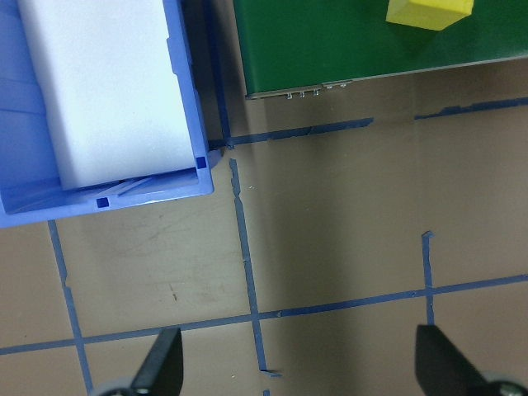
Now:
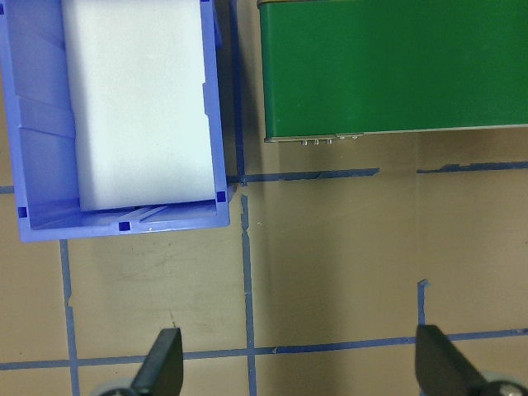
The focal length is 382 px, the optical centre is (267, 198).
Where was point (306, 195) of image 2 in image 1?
[298, 153]
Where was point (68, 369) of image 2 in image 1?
[74, 347]
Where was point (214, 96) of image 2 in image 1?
[181, 52]
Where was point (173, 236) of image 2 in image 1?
[163, 208]
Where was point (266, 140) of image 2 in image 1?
[247, 97]
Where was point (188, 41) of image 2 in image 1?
out of view
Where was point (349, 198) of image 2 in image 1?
[344, 152]
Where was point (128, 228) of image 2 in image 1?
[107, 204]
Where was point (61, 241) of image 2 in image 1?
[49, 222]
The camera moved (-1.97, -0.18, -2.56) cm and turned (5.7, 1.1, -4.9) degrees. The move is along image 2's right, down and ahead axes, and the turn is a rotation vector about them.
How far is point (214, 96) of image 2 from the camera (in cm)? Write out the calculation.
Match in image 1: (181, 52)
Lens distortion: small
Without the rotation = (181, 52) rotated by (-5.7, -1.1, 4.9) degrees = (187, 87)
Parallax in x = 187 − 214 = -27 px
Pixels from centre = 187 − 267 = -80 px
Depth = (focal length × move right − pixels from centre × move ahead) ÷ parallax = (382 × (-1.97) − (-80) × (-2.56)) ÷ (-27) = (-752.54 − 204.8) ÷ (-27) = -957.34 ÷ (-27) = 35.5 cm
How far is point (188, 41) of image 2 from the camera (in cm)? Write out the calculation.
Match in image 1: out of view, so can't triangulate
Depth by eye ≈ 46.6 cm
